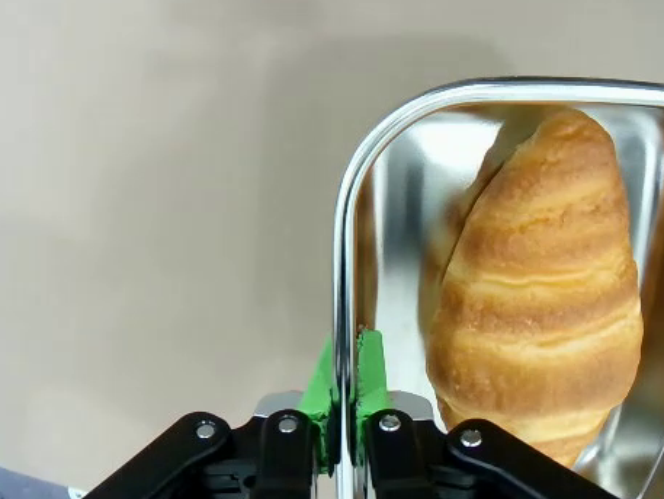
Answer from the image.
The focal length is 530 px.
Depth to the spot at pixel [247, 172], please. Use m. Roughly is fine. Tell me briefly.
=> Maybe 0.29 m.
Out of the spot at pixel [13, 474] and the spot at pixel [372, 37], which is closer in? Tell me briefly.
=> The spot at pixel [372, 37] is closer to the camera.
Is the spot at pixel [0, 243] farther from the camera than the spot at pixel [464, 38], or is it the other way around? Tell me briefly.
=> The more distant is the spot at pixel [0, 243].
Please report the distance between the lens and the spot at pixel [202, 261]. Use m. Roughly is fine. Tell me briefly.
=> Roughly 0.31 m from the viewpoint.
Can you tell how far the spot at pixel [76, 211] is from the camera? Use m. Roughly is fine. Tell me briefly.
=> Its depth is about 0.30 m.
How far are the spot at pixel [372, 37] and the spot at pixel [0, 243] from each other? Use m. Roughly is fine. Tell me briefly.
=> ~0.27 m
